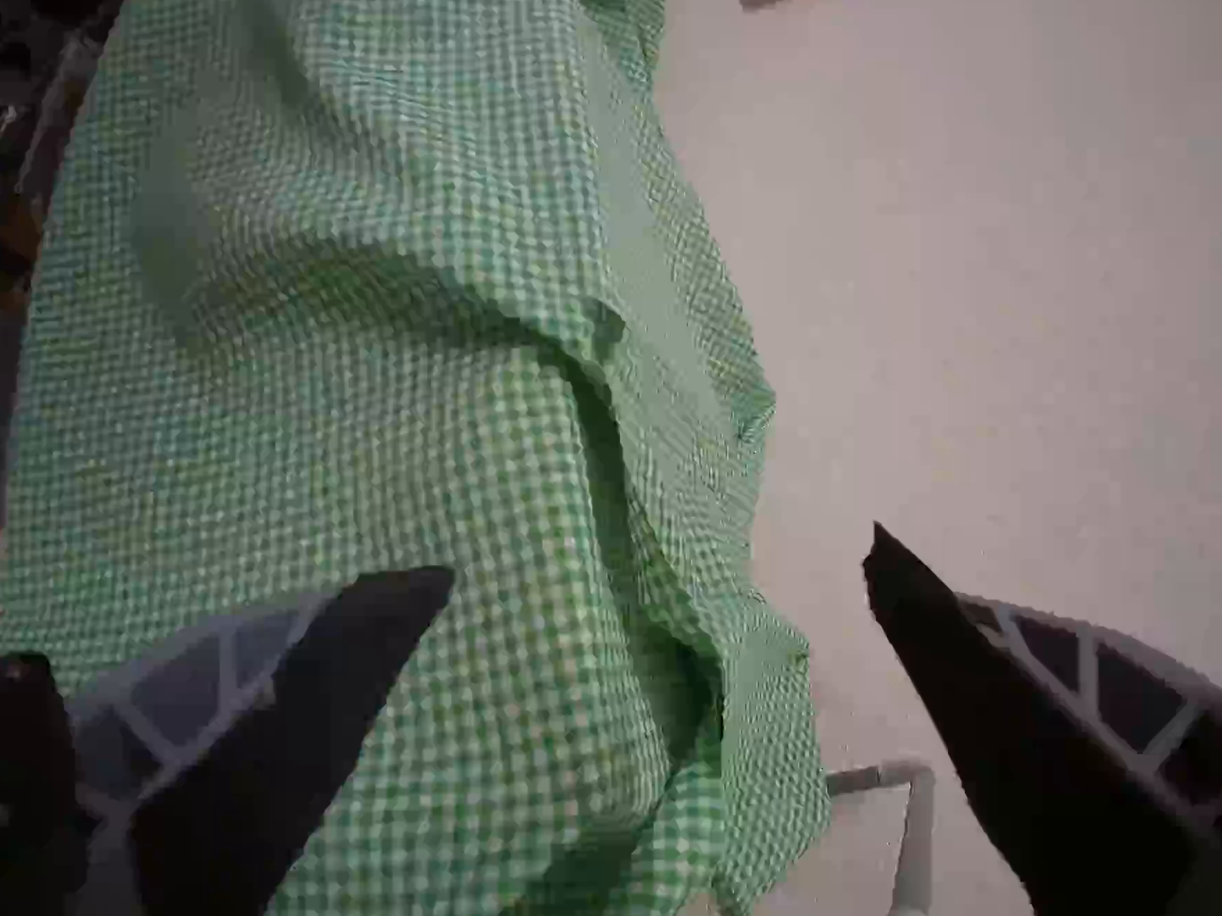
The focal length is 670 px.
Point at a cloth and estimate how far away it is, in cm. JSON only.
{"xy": [383, 292], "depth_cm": 23.4}
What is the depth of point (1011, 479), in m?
0.456
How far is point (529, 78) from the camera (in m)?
0.268
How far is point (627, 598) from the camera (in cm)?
21.5
